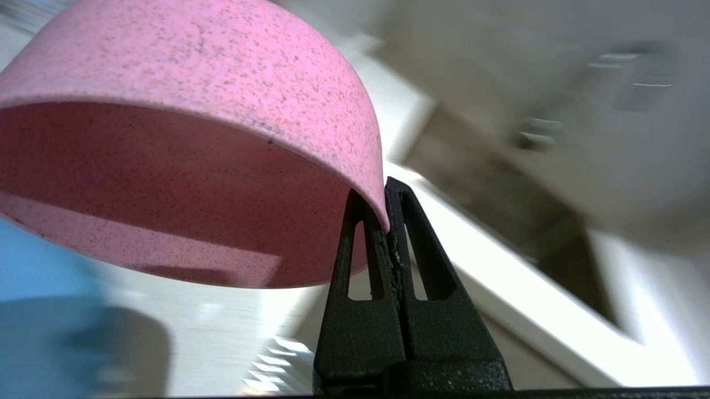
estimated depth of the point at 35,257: 0.258 metres
